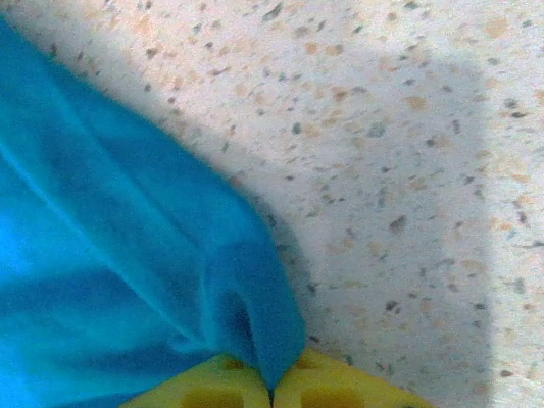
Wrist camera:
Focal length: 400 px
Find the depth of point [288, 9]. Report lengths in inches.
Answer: about 3.7 in
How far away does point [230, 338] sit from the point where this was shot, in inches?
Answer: about 3.3 in
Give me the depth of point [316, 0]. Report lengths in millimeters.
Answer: about 92 mm
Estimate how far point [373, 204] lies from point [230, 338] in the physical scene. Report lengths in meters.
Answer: about 0.043 m
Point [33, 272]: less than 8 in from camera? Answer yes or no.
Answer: yes
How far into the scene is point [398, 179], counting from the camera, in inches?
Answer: about 3.5 in
